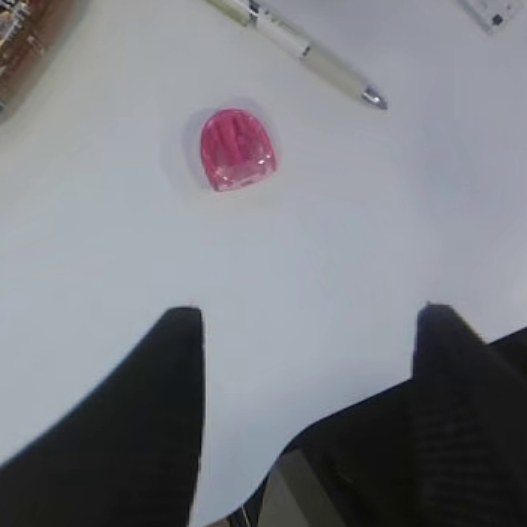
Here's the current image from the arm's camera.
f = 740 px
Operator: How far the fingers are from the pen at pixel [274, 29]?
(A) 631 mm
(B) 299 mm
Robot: (B) 299 mm
